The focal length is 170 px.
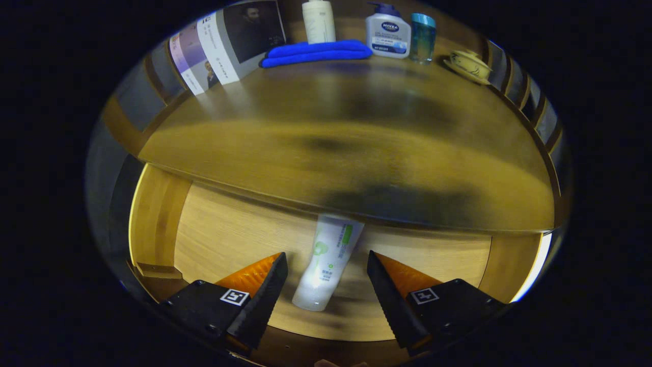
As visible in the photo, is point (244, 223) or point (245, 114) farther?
point (244, 223)

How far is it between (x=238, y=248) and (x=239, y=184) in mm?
168

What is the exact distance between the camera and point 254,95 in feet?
0.41

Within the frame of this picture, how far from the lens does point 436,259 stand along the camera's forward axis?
164 mm

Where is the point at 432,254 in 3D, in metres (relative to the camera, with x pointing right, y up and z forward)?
(0.130, -0.093, 0.167)

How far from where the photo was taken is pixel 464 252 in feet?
0.53

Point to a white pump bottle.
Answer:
(388, 32)

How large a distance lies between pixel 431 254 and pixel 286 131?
0.22 meters

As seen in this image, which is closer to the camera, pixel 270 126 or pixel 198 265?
pixel 270 126

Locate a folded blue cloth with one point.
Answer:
[315, 52]

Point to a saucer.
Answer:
(479, 80)

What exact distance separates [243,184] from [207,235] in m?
0.22

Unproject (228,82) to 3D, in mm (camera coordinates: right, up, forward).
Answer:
(-134, 162, 143)

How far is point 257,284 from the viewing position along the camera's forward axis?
0.09 m

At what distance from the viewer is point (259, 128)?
0.10 meters

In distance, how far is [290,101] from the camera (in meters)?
0.11

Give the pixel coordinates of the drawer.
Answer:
(229, 240)

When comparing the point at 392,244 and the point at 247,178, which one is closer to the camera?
the point at 247,178

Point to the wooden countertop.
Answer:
(346, 147)

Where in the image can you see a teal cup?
[423, 36]

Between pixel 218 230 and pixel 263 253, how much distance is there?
92 mm

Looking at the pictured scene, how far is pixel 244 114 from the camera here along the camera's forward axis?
11.3 centimetres

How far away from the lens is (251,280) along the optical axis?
0.296 feet
